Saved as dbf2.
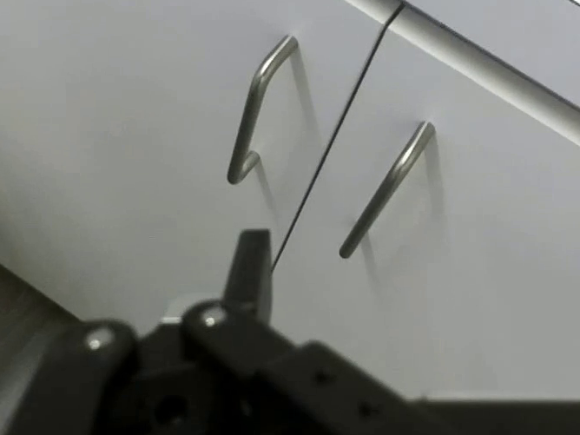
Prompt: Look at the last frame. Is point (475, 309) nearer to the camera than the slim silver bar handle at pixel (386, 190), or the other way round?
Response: The slim silver bar handle at pixel (386, 190)

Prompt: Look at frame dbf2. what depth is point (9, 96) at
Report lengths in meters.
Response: 0.554 m

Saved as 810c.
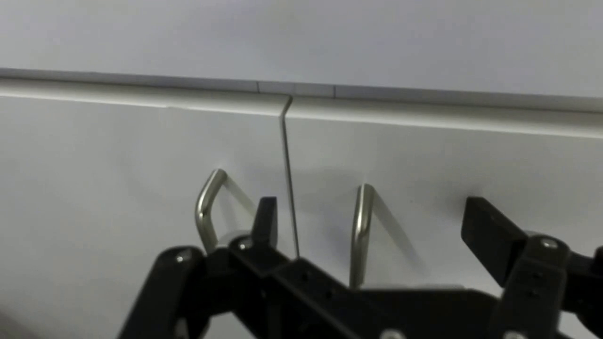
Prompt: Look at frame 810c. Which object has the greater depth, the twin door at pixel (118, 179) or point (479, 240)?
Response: The twin door at pixel (118, 179)

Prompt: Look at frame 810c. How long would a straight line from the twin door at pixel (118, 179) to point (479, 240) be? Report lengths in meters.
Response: 0.218 m

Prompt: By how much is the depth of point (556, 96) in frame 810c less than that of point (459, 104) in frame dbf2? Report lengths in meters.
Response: 0.152 m

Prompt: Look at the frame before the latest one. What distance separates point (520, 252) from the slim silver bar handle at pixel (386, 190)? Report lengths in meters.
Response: 0.089 m

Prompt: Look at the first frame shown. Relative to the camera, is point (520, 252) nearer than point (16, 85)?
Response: Yep

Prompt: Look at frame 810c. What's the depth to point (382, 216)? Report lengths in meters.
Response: 0.195 m

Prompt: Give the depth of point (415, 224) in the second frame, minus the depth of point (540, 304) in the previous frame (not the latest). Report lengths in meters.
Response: -0.177 m

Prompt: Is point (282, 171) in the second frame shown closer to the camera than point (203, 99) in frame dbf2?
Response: Yep

